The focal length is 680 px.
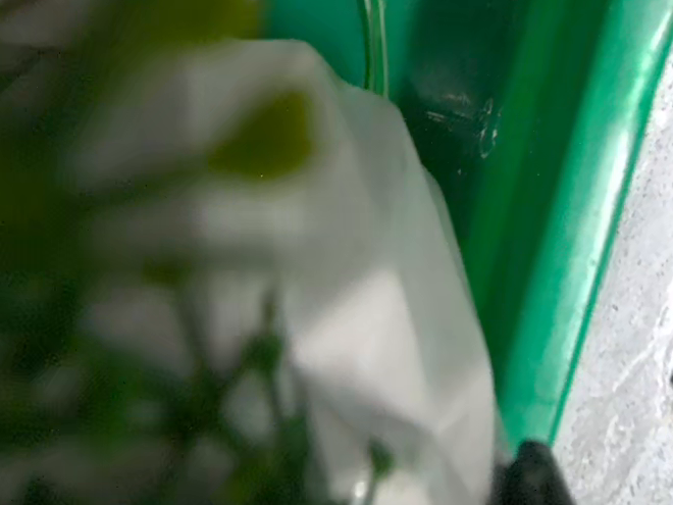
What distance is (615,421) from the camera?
17.2 cm

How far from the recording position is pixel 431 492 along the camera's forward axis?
76mm

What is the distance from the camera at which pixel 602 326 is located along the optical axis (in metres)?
0.164

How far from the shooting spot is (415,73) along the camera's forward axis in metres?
0.148

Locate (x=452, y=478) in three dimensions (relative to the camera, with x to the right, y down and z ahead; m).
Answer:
(0.013, 0.022, 0.079)

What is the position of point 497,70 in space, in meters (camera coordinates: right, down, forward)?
(0.035, -0.037, 0.143)

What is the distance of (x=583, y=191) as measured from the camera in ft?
0.312

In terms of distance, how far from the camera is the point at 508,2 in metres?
0.137

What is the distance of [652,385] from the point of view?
167mm

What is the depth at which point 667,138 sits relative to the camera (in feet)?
0.474

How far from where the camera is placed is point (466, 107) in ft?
0.485
